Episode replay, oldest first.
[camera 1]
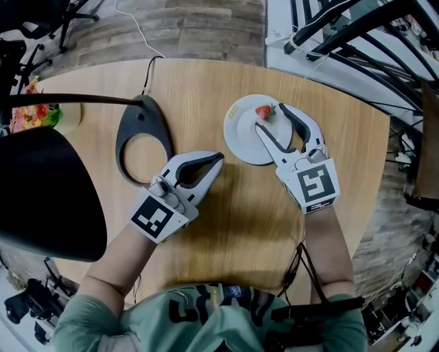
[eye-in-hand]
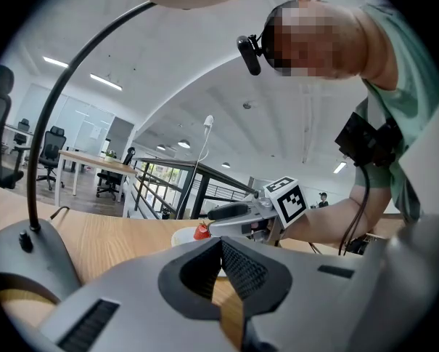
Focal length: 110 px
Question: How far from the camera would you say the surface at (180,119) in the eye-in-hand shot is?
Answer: 16.1 feet

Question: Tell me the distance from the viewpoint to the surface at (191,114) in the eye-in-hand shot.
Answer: 14.5 feet

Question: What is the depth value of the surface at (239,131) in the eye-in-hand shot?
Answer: 16.0 feet

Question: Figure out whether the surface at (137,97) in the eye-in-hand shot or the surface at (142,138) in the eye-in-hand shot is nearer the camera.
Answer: the surface at (137,97) in the eye-in-hand shot

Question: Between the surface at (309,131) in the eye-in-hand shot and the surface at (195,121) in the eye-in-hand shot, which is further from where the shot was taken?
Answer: the surface at (195,121) in the eye-in-hand shot

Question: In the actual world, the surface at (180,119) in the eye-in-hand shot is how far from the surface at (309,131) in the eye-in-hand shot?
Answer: 17.7 feet

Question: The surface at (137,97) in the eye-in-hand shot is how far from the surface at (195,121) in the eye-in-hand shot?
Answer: 8.8 feet

